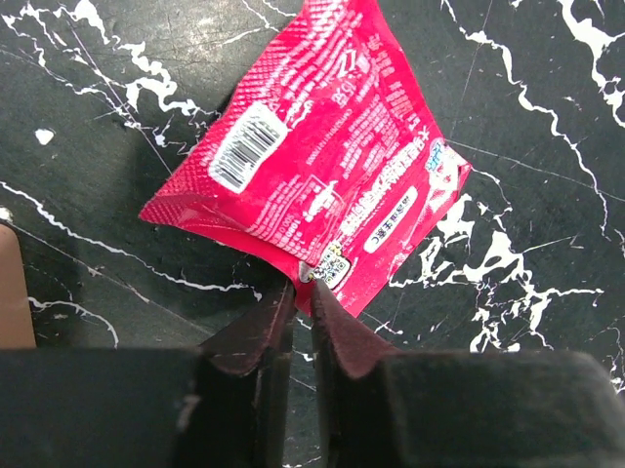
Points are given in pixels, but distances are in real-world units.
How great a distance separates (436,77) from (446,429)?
0.14 metres

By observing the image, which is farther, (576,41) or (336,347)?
(576,41)

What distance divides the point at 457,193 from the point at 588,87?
0.08 metres

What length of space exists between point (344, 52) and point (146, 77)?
6.0 cm

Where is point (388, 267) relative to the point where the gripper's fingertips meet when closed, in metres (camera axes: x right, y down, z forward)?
(0.035, -0.006, 0.006)

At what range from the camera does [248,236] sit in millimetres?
116

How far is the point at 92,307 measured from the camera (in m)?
0.13

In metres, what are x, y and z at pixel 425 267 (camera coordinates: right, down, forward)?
(0.053, 0.014, 0.169)

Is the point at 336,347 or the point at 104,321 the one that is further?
the point at 104,321

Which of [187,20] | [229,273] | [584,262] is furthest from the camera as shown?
[584,262]

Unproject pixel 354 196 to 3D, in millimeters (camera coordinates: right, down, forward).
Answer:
(17, -14, 133)

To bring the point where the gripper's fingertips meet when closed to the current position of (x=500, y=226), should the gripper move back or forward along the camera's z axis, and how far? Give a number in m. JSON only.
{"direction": "forward", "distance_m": 0.027}

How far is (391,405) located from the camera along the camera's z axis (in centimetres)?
3.1

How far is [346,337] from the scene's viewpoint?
8.5 centimetres

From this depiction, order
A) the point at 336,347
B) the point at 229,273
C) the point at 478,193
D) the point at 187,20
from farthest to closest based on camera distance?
the point at 478,193
the point at 229,273
the point at 187,20
the point at 336,347

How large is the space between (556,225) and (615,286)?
7.1 cm

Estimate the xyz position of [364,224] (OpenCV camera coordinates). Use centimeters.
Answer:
(2.2, -0.4, 14.5)

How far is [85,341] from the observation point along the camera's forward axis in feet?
0.43

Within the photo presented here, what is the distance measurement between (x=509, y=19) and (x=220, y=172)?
5.14 inches

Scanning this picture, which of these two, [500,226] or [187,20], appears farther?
[500,226]

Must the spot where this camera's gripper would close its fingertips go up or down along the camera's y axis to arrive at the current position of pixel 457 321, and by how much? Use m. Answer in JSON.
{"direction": "down", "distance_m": 0.022}

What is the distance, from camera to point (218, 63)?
0.393 ft

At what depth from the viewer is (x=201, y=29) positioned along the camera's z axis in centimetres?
11.6

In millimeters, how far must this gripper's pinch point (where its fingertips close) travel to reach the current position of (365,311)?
36

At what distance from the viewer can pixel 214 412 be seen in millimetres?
40

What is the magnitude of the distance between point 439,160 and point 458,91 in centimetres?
3.0

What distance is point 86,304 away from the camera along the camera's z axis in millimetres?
129
